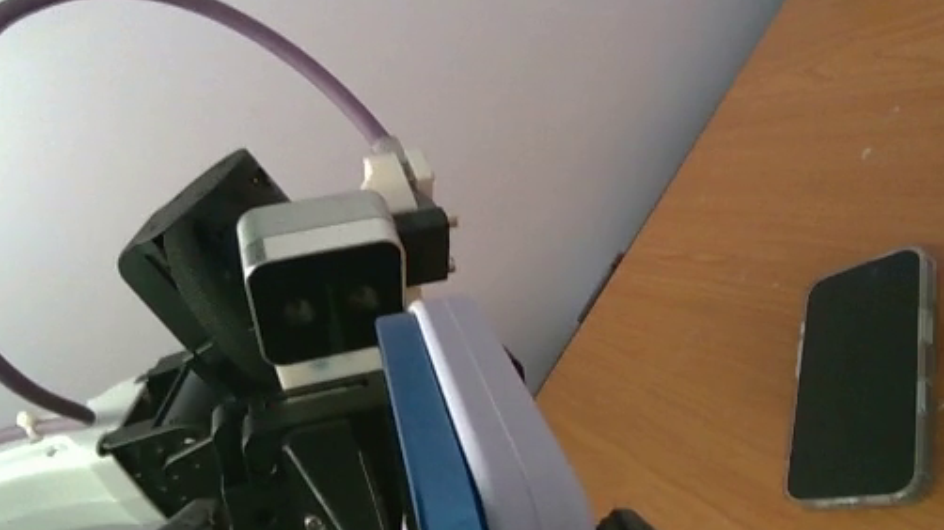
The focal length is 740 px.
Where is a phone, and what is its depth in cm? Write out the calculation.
Location: (864, 397)
Endpoints: (798, 373), (931, 381)
Size in pixels = sqrt((931 - 798)^2 + (381 - 373)^2) = 133 px
Actual size: about 7.3 cm
Depth = focal length * actual size / size in pixels = 740 * 7.3 / 133 = 40.6 cm
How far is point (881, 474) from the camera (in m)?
0.35
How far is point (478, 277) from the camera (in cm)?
77.6
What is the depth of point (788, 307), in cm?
48.2
